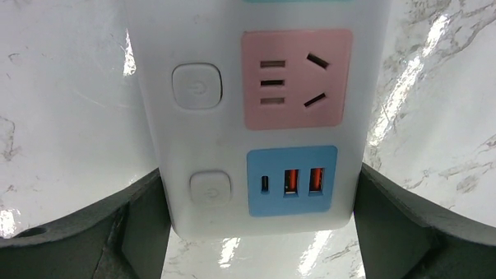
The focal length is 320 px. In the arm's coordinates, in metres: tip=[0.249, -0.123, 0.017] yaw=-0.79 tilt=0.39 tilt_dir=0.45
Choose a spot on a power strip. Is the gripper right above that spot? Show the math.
Power strip: pixel (258, 27)
Spot straight below the gripper: (264, 171)
Gap right in the image ≈ -0.004 m
Gap up in the image ≈ 0.070 m
Image right, in the arm's axes = (cos(yaw), sin(yaw)) = (cos(-0.79), sin(-0.79)) = (0.704, -0.710)
Image up, in the arm's axes = (-sin(yaw), cos(yaw)) = (0.710, 0.704)
Move = gap right × image right + gap up × image up = -0.004 × (0.704, -0.710) + 0.070 × (0.710, 0.704) = (0.047, 0.052) m
Target = tip + move = (0.249, -0.123) + (0.047, 0.052) = (0.296, -0.071) m
Distance to move = √(0.047² + 0.052²) = 0.070 m
Lined up (within 0.02 m)? 0.070 ≥ 0.02, so no
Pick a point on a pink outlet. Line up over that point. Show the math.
Pink outlet: pixel (294, 68)
Spot straight below the gripper: (264, 171)
Gap right in the image ≈ 0.008 m
Gap up in the image ≈ 0.057 m
Image right, in the arm's axes = (cos(yaw), sin(yaw)) = (cos(-0.79), sin(-0.79)) = (0.704, -0.710)
Image up, in the arm's axes = (-sin(yaw), cos(yaw)) = (0.710, 0.704)
Move = gap right × image right + gap up × image up = 0.008 × (0.704, -0.710) + 0.057 × (0.710, 0.704) = (0.046, 0.034) m
Target = tip + move = (0.249, -0.123) + (0.046, 0.034) = (0.295, -0.089) m
Distance to move = √(0.046² + 0.034²) = 0.057 m
Lined up before moving (within 0.02 m)? 0.057 ≥ 0.02, so no
